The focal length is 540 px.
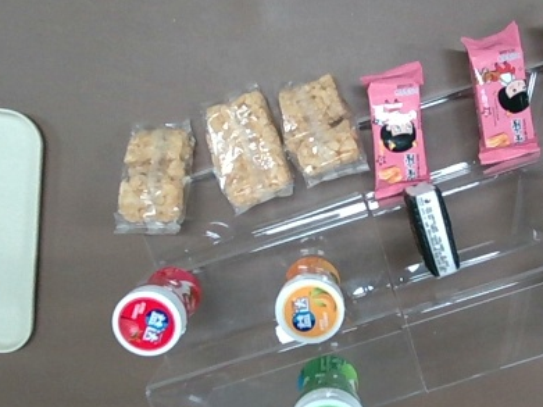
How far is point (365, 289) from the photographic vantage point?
23.00 inches

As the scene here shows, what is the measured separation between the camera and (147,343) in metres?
0.437

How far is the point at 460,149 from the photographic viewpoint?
1.821 ft

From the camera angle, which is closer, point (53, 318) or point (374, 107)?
point (374, 107)

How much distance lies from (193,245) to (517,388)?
40.8cm

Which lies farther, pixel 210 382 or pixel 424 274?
pixel 210 382

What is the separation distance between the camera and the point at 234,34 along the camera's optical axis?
570 millimetres

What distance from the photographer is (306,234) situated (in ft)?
1.917

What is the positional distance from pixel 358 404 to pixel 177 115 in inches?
14.02

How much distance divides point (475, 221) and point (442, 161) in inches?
2.99

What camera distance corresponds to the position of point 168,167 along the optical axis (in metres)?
0.553

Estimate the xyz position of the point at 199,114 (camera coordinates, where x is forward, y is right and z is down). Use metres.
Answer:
(0.584, -0.074, -0.093)

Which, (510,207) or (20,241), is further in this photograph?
(20,241)

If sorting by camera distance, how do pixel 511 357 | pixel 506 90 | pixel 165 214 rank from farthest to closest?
pixel 511 357 → pixel 165 214 → pixel 506 90

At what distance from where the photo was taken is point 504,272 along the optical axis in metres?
0.567

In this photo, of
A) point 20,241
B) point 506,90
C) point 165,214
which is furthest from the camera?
point 20,241

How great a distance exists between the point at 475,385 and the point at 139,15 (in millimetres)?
546

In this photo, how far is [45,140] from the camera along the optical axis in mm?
605

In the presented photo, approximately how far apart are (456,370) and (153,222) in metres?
0.372

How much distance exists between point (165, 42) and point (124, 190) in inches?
6.29

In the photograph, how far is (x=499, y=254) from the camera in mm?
564

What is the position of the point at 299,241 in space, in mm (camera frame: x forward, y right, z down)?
(587, 31, 41)

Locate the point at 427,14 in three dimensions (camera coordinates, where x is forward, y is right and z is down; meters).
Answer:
(0.546, 0.160, -0.195)
